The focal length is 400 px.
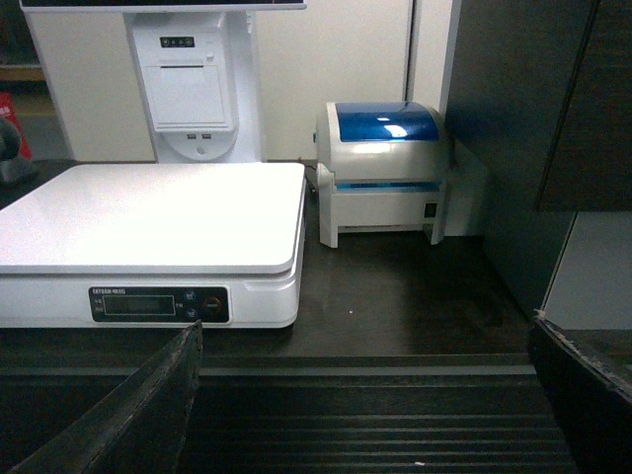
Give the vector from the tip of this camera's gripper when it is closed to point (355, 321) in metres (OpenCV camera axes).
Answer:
(0.026, 0.057, 0.322)

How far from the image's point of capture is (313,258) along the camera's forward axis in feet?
1.755

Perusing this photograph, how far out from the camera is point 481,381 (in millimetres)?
403

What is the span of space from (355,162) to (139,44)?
34.5 cm

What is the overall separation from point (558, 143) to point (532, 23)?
0.318 ft

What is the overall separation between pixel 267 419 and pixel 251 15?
55.8 cm

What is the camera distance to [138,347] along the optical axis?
386 millimetres

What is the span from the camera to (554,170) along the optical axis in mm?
272

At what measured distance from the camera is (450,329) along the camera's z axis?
0.410m

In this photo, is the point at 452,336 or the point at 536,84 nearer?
the point at 536,84

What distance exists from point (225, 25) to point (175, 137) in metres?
0.187

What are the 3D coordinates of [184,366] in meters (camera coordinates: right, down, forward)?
(-0.030, 0.026, 0.087)

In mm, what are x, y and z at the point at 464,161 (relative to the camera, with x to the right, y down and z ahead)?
(181, -107, 505)

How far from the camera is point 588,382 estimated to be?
3.06 inches

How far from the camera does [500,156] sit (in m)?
0.352

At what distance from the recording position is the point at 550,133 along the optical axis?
26.6cm

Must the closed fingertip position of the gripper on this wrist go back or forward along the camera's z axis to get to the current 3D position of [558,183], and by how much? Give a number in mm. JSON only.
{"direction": "forward", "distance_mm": 176}

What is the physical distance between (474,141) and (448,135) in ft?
0.262

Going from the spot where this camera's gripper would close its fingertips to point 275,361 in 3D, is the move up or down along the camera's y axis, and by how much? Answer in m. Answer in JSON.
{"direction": "down", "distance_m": 0.088}

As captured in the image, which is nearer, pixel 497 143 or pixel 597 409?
pixel 597 409

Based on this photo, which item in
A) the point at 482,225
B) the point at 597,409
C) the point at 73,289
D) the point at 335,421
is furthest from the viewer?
the point at 482,225

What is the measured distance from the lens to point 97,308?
0.368m

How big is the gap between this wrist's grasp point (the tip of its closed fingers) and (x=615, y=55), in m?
0.252

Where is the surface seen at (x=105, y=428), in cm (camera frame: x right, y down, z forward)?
(-3.6, 3.1, 6.7)

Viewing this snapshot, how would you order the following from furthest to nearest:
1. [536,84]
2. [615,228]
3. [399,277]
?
[399,277] → [615,228] → [536,84]

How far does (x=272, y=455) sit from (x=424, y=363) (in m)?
0.202

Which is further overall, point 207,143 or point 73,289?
point 207,143
